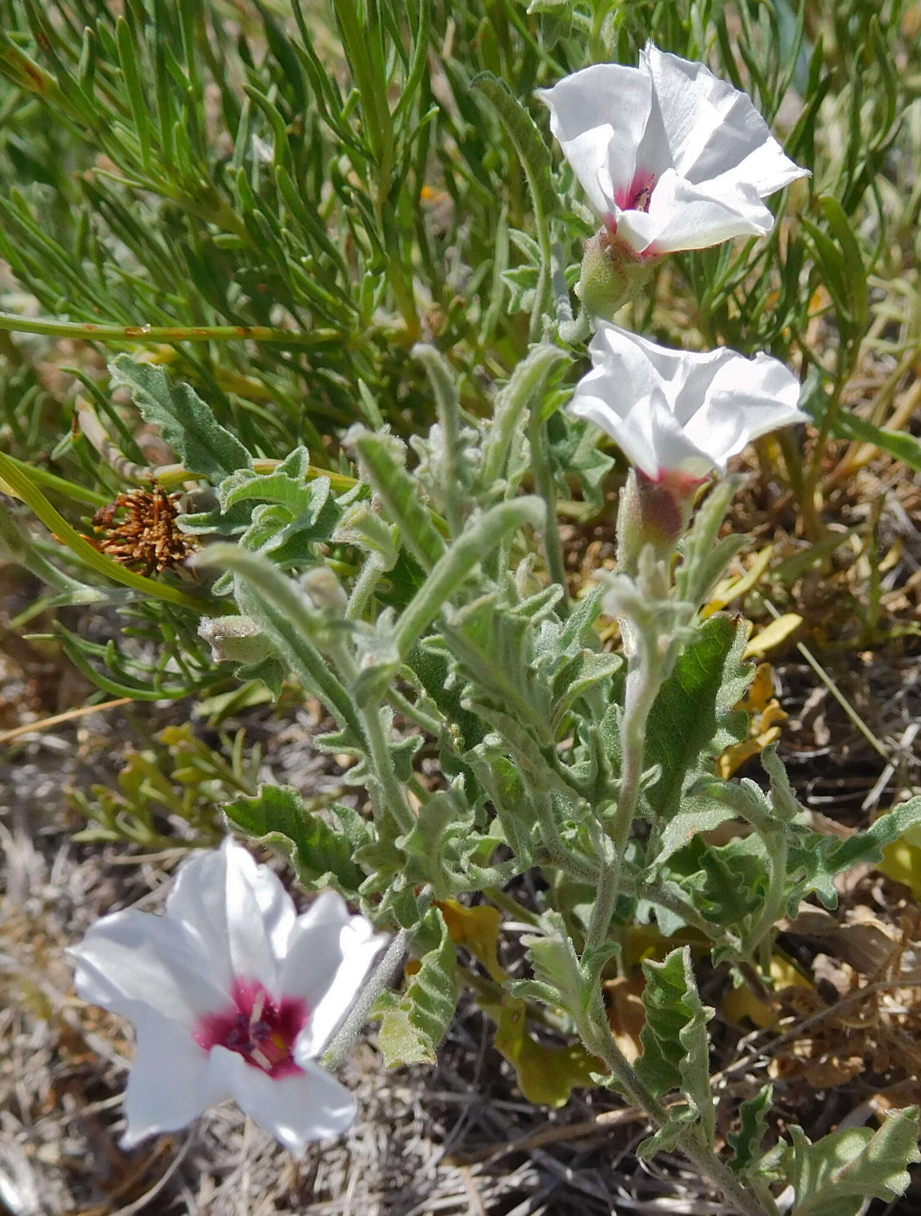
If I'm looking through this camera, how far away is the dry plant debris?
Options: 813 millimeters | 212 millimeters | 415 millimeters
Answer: 212 millimeters
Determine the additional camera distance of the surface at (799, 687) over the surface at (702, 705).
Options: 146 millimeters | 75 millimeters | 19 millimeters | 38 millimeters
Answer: 75 millimeters
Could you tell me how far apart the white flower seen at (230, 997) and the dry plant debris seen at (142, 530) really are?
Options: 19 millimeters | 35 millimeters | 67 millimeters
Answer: 67 millimeters
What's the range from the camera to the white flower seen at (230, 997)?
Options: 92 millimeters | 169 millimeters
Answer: 169 millimeters
